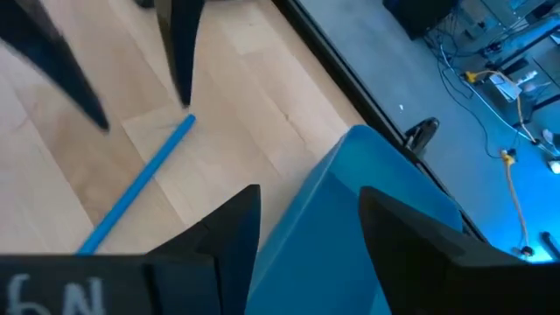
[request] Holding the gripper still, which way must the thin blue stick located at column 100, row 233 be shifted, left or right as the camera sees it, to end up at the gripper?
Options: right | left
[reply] right
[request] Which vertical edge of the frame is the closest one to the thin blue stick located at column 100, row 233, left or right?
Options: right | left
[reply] left
